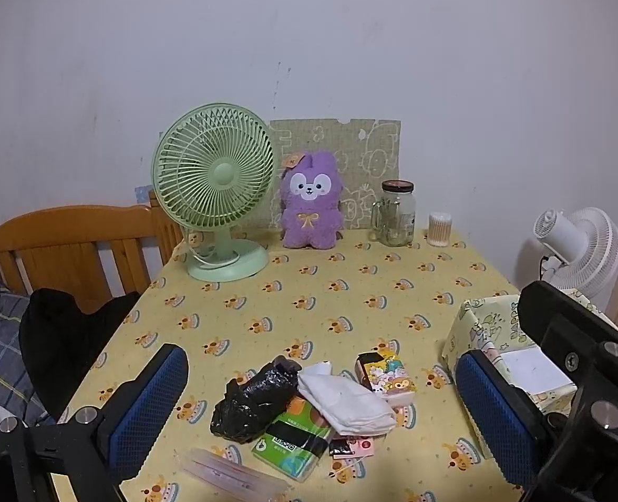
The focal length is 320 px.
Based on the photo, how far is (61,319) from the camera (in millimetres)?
666

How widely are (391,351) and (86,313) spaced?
3.172 feet

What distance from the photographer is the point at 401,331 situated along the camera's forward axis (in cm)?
44.3

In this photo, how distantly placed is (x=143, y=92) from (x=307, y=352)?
0.714 m

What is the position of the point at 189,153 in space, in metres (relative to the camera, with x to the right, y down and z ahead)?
(-0.185, -0.149, 0.459)

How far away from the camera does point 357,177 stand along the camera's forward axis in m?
0.778

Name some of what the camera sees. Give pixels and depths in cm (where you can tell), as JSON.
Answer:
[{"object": "folded white cloth", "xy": [348, 397], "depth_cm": 28.1}, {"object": "green desk fan", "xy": [219, 196], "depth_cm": 50.1}, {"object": "green tissue pack", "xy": [293, 443], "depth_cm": 25.5}, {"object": "clear wrapper", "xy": [233, 471]}, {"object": "cotton-swab tub", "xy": [440, 229], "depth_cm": 70.1}, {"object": "glass jar", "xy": [395, 212]}]

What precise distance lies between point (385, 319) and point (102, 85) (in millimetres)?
867

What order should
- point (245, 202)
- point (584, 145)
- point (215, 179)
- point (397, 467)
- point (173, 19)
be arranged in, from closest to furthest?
point (397, 467)
point (215, 179)
point (245, 202)
point (173, 19)
point (584, 145)

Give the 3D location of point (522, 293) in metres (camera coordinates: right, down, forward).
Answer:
(0.073, 0.015, 0.093)

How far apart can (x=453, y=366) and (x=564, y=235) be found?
610mm

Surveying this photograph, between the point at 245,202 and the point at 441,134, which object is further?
the point at 441,134

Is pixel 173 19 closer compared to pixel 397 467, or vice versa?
pixel 397 467

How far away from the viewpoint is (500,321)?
1.096 ft

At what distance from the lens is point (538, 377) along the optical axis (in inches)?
12.15

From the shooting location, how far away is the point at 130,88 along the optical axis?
0.653 meters

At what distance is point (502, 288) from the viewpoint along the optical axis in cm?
52.8

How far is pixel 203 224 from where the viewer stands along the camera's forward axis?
53.1 centimetres
